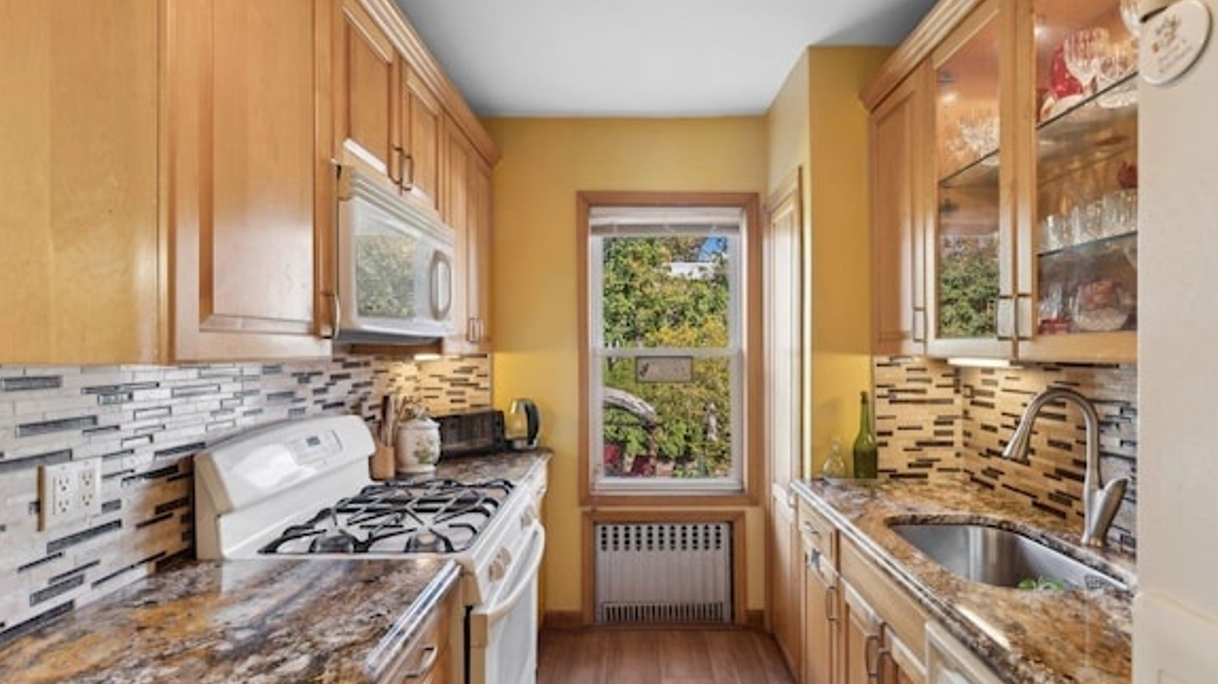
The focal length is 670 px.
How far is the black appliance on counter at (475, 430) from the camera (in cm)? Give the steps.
Edges: (440, 437), (505, 428)
Physical size: about 29.0 cm
Size in the image = sqrt((505 - 440)^2 + (437 - 428)^2) = 66 px
Depth = focal length * physical size / size in the image = 670 * 29.0 / 66 = 294.4 cm
